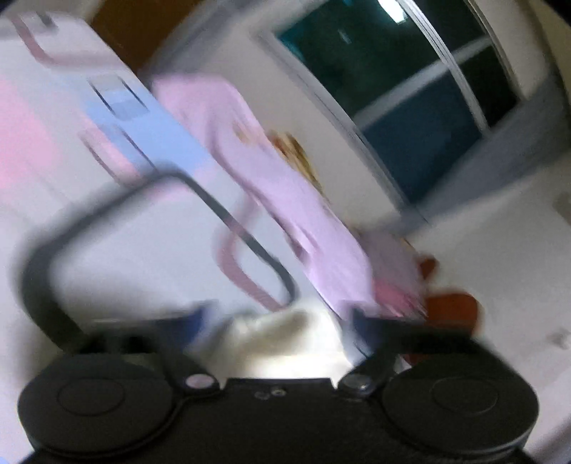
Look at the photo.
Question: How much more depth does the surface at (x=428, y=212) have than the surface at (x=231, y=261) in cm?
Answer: The surface at (x=428, y=212) is farther by 142.8 cm.

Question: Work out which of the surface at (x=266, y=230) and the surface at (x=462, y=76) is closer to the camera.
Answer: The surface at (x=266, y=230) sits closer.

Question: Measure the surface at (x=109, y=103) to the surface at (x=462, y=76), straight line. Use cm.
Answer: Best guess: 199.8 cm.

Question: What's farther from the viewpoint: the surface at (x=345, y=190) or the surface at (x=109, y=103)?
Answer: Looks like the surface at (x=345, y=190).

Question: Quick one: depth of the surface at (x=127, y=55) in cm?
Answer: Somewhere near 117.1 cm.

